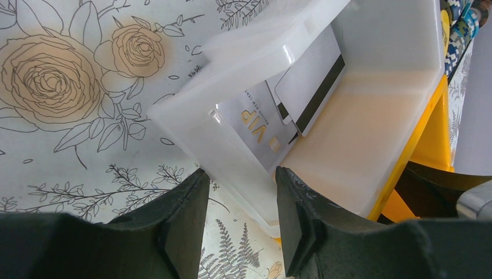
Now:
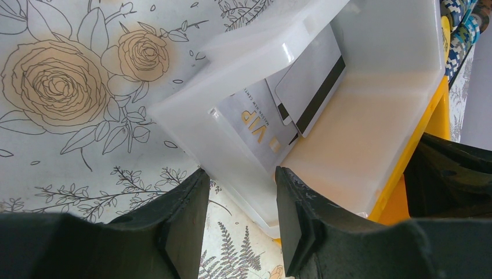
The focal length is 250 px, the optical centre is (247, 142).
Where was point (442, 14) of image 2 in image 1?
[441, 9]
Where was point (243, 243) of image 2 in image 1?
[242, 240]
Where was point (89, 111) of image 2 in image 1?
[82, 108]
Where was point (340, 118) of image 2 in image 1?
[338, 114]
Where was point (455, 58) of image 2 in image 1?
[454, 53]
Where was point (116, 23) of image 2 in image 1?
[109, 17]
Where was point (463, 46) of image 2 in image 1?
[463, 40]
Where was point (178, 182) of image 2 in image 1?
[176, 179]
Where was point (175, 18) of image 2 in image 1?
[170, 13]
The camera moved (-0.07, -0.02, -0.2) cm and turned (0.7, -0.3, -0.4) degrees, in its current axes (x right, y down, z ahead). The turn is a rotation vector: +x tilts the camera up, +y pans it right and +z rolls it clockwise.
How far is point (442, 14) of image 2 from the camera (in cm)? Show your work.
Match in image 1: (441, 9)
Lens distortion: small
Without the rotation = (441, 9) rotated by (-0.7, 0.3, 0.4) degrees = (443, 14)
Parallax in x = 443 - 442 = 1 px, too small to triangulate
Depth by eye ≈ 23.4 cm
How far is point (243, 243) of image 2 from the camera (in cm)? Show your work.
Match in image 1: (242, 240)
Lens distortion: small
Without the rotation = (242, 240) rotated by (-0.7, 0.3, 0.4) degrees = (243, 243)
Parallax in x = 243 - 243 = 0 px, too small to triangulate
Depth by eye ≈ 19.9 cm
